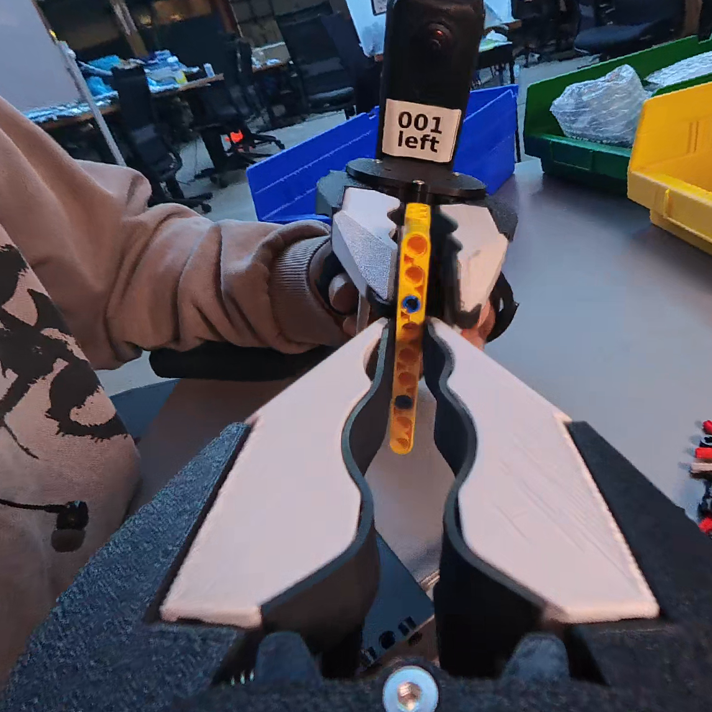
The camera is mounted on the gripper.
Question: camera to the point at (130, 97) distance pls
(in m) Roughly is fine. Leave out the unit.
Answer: 3.36

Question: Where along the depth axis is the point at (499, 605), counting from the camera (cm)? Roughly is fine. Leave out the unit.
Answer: 7

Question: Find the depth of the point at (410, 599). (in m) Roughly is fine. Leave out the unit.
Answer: 0.18

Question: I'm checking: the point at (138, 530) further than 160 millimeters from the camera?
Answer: no

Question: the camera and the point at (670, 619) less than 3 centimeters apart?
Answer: no

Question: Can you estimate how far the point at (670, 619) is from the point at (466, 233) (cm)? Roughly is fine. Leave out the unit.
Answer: 16

